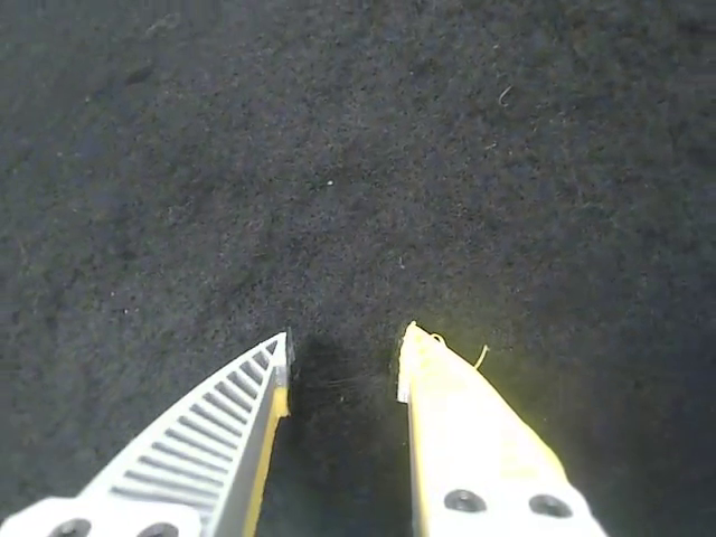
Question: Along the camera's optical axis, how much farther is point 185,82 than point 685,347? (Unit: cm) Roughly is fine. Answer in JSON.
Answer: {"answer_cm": 5}

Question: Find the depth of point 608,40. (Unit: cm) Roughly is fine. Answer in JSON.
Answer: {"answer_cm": 17}

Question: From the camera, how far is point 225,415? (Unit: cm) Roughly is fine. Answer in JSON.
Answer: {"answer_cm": 10}

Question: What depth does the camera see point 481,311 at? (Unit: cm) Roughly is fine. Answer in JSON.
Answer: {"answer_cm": 16}

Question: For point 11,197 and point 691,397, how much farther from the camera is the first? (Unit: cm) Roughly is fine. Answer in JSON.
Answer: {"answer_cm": 5}

